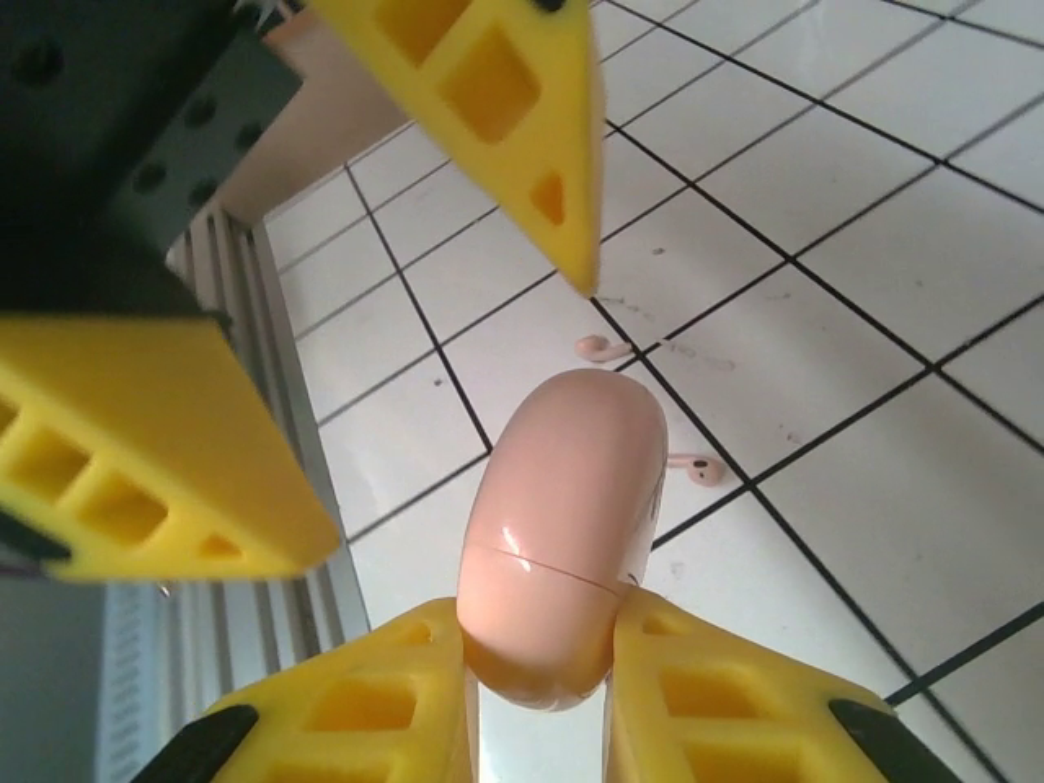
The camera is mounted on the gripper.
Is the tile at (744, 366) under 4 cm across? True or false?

False.

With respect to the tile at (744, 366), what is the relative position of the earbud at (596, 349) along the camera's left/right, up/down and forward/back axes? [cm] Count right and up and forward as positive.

-7.3, +1.1, +4.0

